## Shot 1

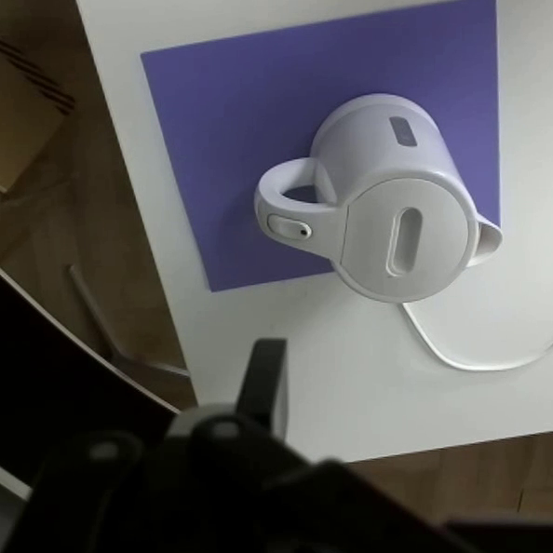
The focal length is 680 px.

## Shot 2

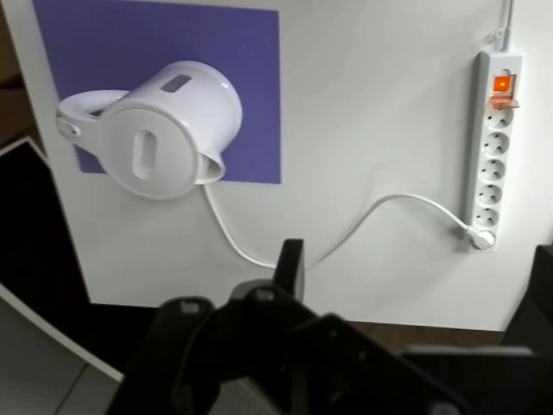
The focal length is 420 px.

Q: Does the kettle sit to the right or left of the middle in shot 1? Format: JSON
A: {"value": "right"}
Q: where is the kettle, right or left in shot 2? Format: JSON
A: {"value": "left"}
